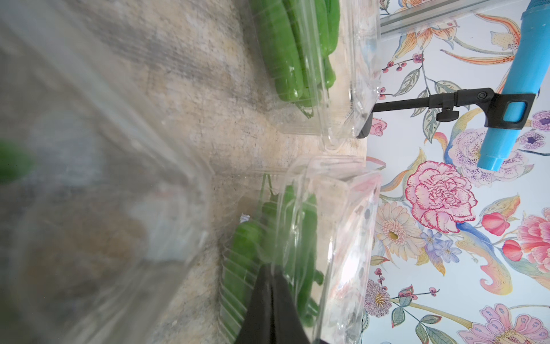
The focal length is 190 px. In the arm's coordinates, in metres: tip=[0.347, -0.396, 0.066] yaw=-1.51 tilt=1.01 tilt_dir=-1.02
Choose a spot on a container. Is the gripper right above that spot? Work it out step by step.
Container: at (106, 187)
Going straight down, the gripper lands at: (208, 248)
Offset right in the picture ≈ -0.050 m
Offset up in the picture ≈ 0.044 m
Picture right, in the arm's axes = (cos(yaw), sin(yaw)) = (cos(-1.51), sin(-1.51)) = (0.061, -0.998)
Picture up, in the arm's axes = (-sin(yaw), cos(yaw)) = (0.998, 0.061)
Move = offset right × picture right + offset up × picture up = -0.050 × (0.061, -0.998) + 0.044 × (0.998, 0.061) = (0.041, 0.053) m
New position = tip + move = (0.347, -0.396) + (0.041, 0.053) = (0.388, -0.343) m
Distance to move = √(0.041² + 0.053²) = 0.067 m
Lined up (within 0.02 m)? 0.067 ≥ 0.02, so no
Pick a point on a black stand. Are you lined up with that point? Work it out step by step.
Black stand: at (493, 103)
Going straight down, the gripper lands at: (208, 248)
Offset right in the picture ≈ 0.362 m
Offset up in the picture ≈ 0.130 m
Picture right, in the arm's axes = (cos(yaw), sin(yaw)) = (cos(-1.51), sin(-1.51)) = (0.061, -0.998)
Picture up, in the arm's axes = (-sin(yaw), cos(yaw)) = (0.998, 0.061)
Move = offset right × picture right + offset up × picture up = 0.362 × (0.061, -0.998) + 0.130 × (0.998, 0.061) = (0.152, -0.353) m
New position = tip + move = (0.347, -0.396) + (0.152, -0.353) = (0.499, -0.749) m
Distance to move = √(0.152² + (-0.353)²) = 0.384 m
Lined up (within 0.02 m)? 0.384 ≥ 0.02, so no
